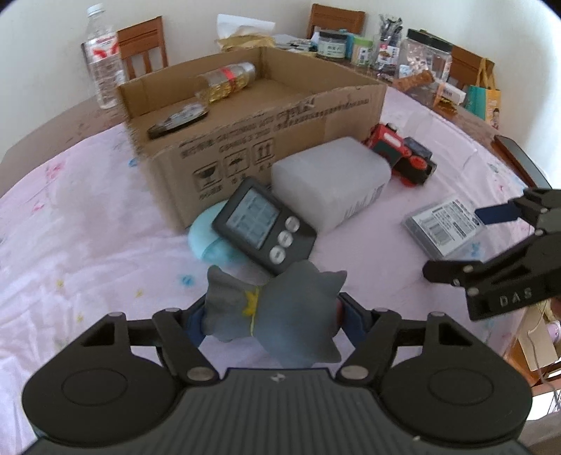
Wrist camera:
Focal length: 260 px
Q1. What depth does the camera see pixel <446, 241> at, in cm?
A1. 19.2 centimeters or so.

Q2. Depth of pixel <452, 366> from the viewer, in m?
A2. Estimated at 0.053 meters.

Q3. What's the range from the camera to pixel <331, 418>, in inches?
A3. Approximately 1.7 inches.

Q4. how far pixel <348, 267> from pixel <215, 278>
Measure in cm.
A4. 9.8 centimeters or so.

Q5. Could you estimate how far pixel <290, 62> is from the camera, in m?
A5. 0.323 meters from the camera.

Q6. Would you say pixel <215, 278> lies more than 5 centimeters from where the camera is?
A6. Yes.

